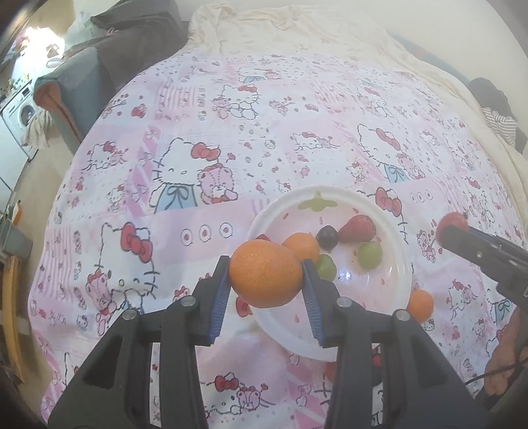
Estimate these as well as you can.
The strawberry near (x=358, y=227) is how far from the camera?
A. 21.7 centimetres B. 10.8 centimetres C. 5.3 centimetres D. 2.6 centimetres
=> A. 21.7 centimetres
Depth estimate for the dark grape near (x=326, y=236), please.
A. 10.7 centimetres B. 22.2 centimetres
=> B. 22.2 centimetres
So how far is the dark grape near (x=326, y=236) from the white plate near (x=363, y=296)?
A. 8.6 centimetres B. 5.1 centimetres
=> A. 8.6 centimetres
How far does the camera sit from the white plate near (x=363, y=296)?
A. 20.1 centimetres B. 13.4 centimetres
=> A. 20.1 centimetres
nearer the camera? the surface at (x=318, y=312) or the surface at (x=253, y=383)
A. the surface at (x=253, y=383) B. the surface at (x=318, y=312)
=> B. the surface at (x=318, y=312)
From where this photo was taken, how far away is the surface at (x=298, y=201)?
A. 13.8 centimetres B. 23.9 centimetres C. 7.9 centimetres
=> B. 23.9 centimetres
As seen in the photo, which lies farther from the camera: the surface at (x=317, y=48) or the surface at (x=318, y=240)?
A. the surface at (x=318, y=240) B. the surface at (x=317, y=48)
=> B. the surface at (x=317, y=48)
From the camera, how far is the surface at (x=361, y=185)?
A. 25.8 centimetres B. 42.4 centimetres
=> A. 25.8 centimetres
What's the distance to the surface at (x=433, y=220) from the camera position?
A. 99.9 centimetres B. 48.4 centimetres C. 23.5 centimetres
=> C. 23.5 centimetres
